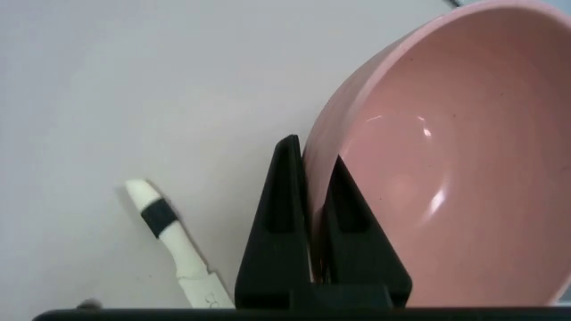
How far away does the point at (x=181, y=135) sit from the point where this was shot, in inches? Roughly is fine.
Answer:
That's 12 inches.
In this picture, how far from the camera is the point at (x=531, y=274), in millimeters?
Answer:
Close to 135 millimeters.
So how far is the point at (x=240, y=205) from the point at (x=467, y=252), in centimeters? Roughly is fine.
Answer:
It comes to 19 centimeters.
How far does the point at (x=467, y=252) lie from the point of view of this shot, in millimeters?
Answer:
Close to 152 millimeters.
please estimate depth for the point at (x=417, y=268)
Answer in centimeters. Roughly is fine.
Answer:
Depth: 15 centimeters.
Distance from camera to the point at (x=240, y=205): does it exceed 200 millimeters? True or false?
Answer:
True.
